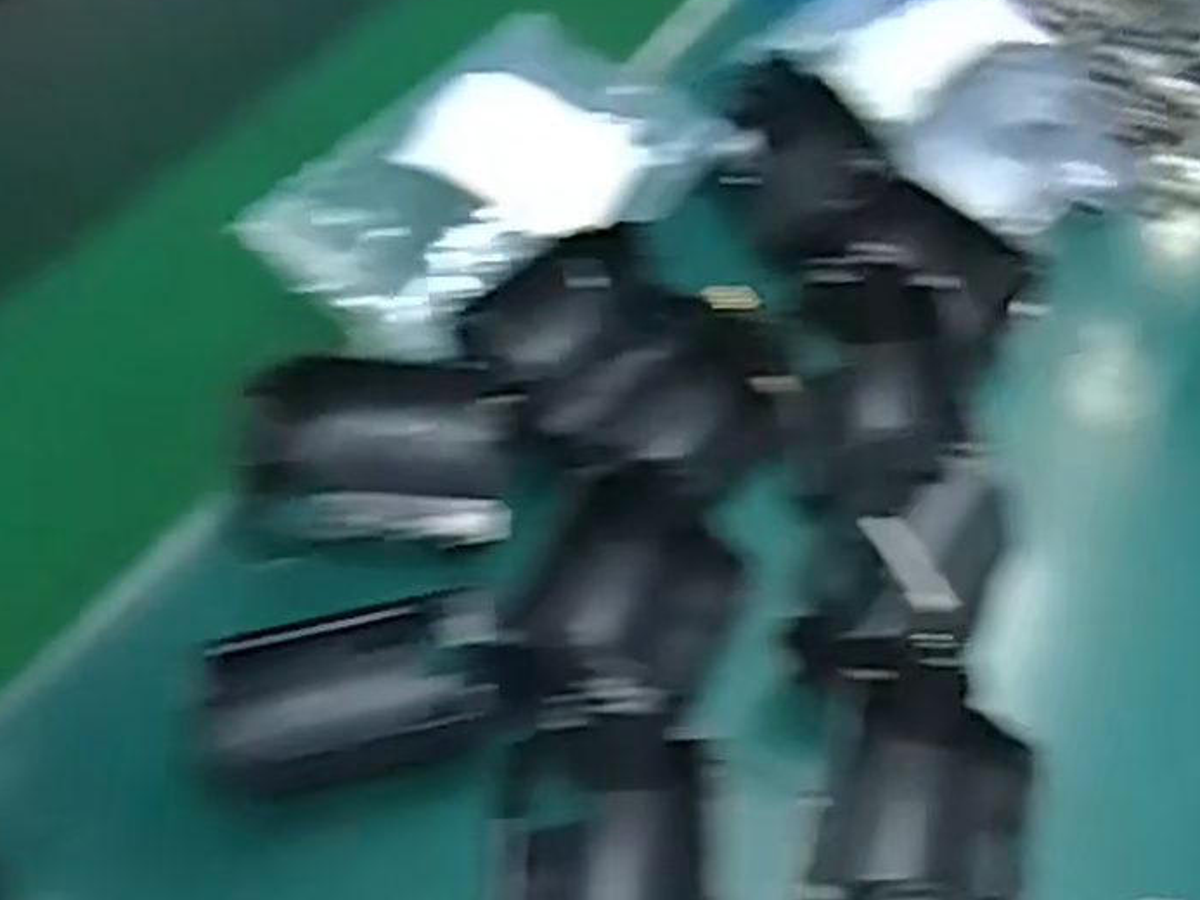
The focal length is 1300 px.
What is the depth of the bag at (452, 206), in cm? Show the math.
Endpoints: (346, 338), (687, 94)
True size ≈ 14.5 cm
Apparent size = √((687 − 346)² + (338 − 94)²) = 419 px
Distance from the camera = focal length × true size / apparent size = 1300 × 14.5 / 419 = 45.0 cm
